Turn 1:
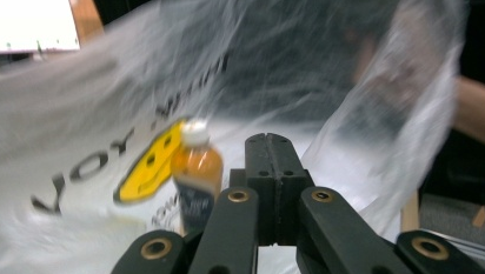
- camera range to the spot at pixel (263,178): 8 cm
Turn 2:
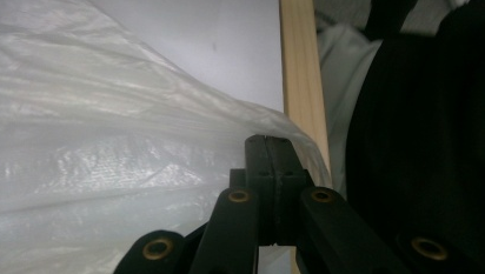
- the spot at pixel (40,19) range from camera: 16 cm
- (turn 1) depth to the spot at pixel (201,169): 27 cm
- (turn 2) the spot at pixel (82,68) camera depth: 15 cm
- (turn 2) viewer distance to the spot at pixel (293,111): 15 cm
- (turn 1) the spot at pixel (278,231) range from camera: 8 cm
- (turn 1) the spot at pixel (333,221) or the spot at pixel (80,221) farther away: the spot at pixel (80,221)
